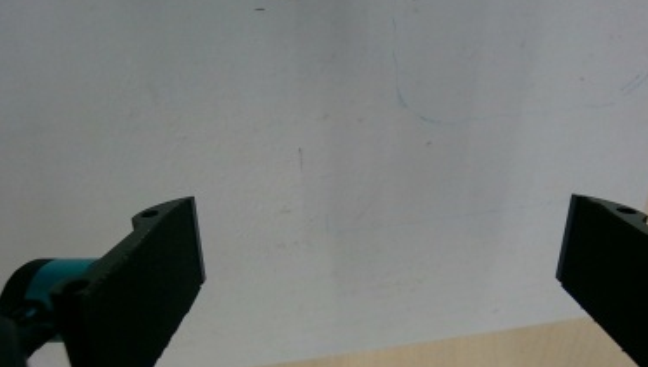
**Question:** For this photo, is the surface at x=138, y=195 or the surface at x=565, y=319 closer to the camera?
**Answer:** surface at x=138, y=195

**Question:** Quick one: depth of the surface at x=535, y=233 (cm)? Number only.
**Answer:** 28.5

**Question:** In three-dimensional space, how far apart are the surface at x=7, y=218 and the surface at x=565, y=319 (cm)? Number only.
**Answer:** 43.2

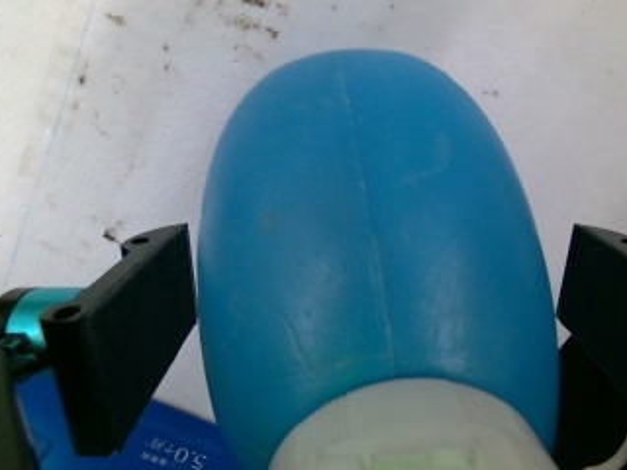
**Question:** For this photo, is the surface at x=30, y=214 or the surface at x=610, y=28 closer to the camera?
**Answer:** surface at x=610, y=28

**Question:** Quick one: depth of the surface at x=612, y=149 (cm)? Number only.
**Answer:** 20.9

**Question:** In three-dimensional space, how far apart are the surface at x=30, y=214 and the surface at x=612, y=149 (cm)? Number only.
**Answer:** 29.9

